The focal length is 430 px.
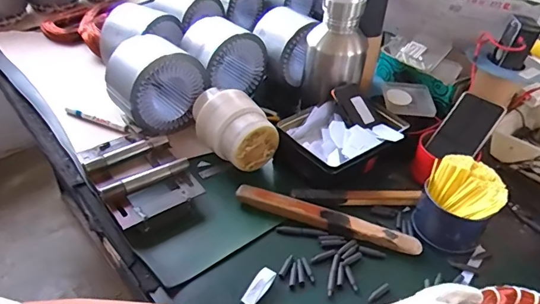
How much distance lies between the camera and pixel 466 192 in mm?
615

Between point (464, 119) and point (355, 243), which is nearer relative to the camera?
point (355, 243)

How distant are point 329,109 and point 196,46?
0.285 m

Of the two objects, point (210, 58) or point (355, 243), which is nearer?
point (355, 243)

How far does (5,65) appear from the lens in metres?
0.986

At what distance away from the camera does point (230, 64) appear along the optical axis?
849 mm

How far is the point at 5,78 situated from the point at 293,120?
677mm

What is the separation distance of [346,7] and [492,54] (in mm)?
321

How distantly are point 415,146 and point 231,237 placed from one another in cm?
37.5

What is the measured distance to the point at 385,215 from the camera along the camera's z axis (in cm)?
68.6

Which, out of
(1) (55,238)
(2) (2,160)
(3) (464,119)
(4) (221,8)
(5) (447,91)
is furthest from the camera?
(2) (2,160)

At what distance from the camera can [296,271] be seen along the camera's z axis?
0.574 m

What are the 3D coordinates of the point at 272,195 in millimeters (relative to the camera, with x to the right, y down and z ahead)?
(4, 67, 660)

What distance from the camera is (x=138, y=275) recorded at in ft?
1.860

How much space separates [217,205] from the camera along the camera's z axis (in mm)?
663

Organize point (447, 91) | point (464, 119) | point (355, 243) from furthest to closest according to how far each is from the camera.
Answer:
point (447, 91), point (464, 119), point (355, 243)

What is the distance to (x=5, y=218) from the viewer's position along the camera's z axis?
163.2 centimetres

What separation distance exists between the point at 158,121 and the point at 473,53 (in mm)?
623

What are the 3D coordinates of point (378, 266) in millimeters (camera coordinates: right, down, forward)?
(153, 162, 601)

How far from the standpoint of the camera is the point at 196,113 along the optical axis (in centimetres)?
73.8

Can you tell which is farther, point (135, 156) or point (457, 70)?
point (457, 70)

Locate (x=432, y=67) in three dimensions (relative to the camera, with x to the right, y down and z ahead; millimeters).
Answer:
(363, -188, 951)

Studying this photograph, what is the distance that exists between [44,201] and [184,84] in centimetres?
126.4
